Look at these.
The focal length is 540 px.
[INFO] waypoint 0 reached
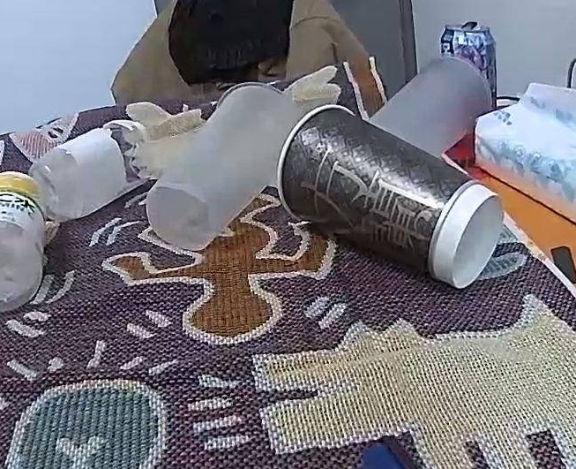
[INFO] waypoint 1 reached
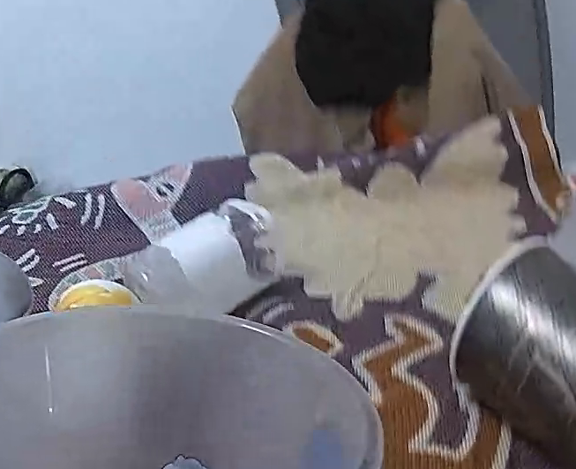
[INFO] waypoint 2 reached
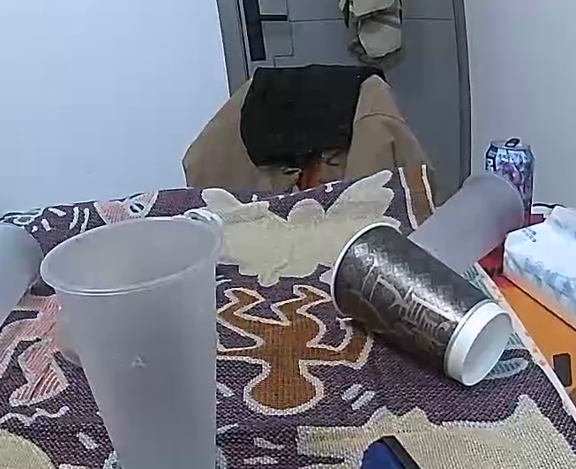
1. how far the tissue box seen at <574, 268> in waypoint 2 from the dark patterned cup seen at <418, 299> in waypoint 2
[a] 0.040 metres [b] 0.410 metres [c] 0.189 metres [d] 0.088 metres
[c]
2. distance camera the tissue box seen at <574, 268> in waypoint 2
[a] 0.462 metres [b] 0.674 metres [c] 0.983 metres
[a]
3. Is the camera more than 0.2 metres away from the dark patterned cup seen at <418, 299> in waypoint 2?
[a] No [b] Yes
[b]
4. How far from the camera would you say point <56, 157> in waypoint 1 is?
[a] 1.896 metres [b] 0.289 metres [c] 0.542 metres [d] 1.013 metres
[a]
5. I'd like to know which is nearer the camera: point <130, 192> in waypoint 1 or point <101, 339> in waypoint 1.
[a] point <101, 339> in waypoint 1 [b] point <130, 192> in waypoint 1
[a]
